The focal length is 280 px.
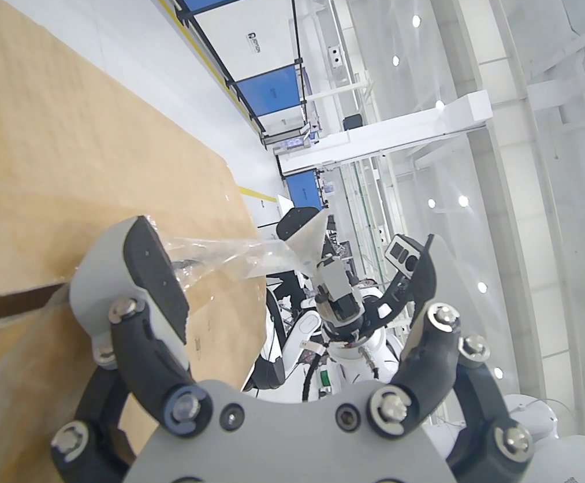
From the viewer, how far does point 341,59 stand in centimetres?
579.6

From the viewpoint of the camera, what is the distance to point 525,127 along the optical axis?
13.663 ft

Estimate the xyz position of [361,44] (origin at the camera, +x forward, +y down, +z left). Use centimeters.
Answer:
(581.2, -441.2, -155.2)

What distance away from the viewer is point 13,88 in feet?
0.28

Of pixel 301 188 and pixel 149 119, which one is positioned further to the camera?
pixel 301 188

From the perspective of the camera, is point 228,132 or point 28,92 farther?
point 228,132

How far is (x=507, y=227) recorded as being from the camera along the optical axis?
4.73m

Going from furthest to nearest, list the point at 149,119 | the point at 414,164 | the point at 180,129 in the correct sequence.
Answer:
the point at 414,164, the point at 180,129, the point at 149,119

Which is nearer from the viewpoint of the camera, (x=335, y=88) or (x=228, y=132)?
(x=228, y=132)

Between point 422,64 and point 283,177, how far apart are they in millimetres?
3580

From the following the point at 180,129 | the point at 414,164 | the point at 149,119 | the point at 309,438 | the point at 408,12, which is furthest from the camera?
the point at 414,164

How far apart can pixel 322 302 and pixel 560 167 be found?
18.824 feet

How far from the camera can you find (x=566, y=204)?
4101 millimetres

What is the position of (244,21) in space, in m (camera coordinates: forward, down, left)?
(2.536, -2.187, 0.481)

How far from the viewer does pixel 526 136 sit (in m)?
4.18

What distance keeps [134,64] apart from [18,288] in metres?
2.01

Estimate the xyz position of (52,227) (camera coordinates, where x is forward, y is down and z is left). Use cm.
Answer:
(8.5, -0.4, 7.7)

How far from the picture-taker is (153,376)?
0.07 m

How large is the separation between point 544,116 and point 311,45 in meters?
4.51

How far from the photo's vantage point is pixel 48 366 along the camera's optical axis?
79mm

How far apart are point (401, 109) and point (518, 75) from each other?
2.26 m

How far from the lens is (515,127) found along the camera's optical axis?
13.701 feet

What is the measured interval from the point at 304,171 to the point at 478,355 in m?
6.47
